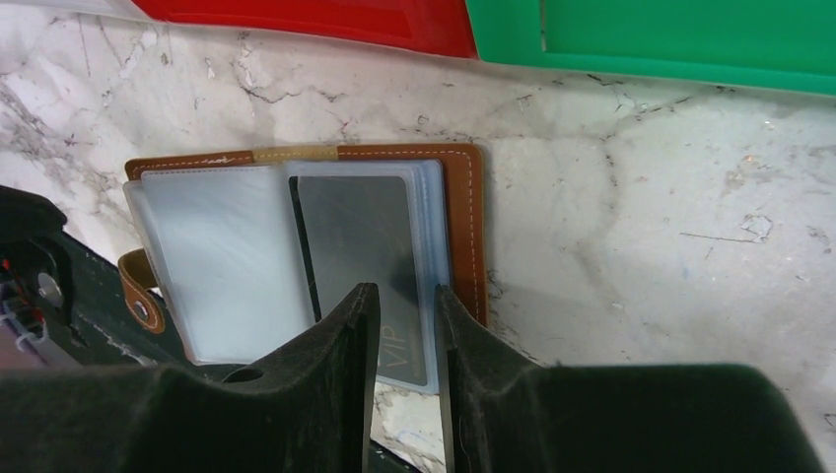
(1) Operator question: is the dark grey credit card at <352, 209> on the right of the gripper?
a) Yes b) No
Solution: b
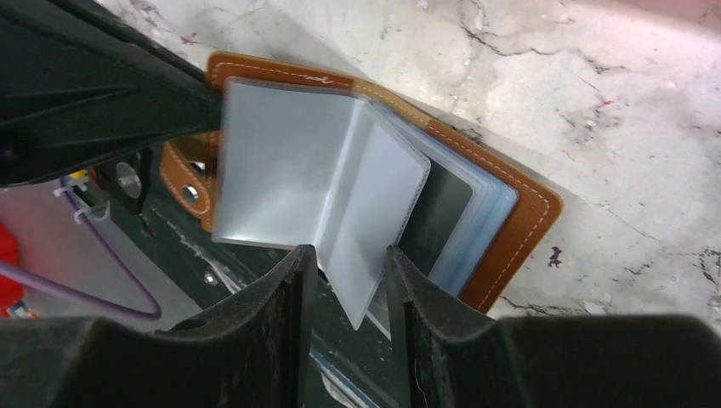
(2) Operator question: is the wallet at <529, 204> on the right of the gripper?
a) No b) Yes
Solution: b
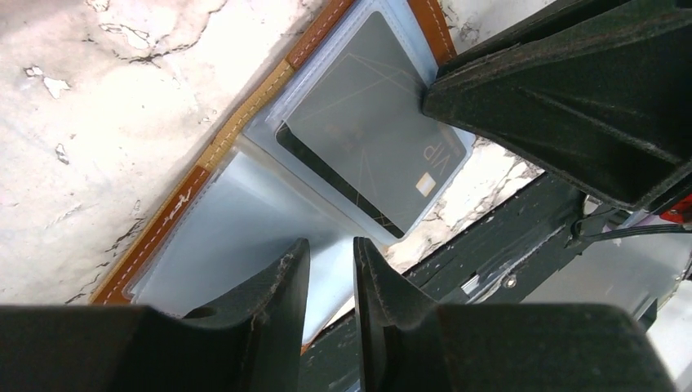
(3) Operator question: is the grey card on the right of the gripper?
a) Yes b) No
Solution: a
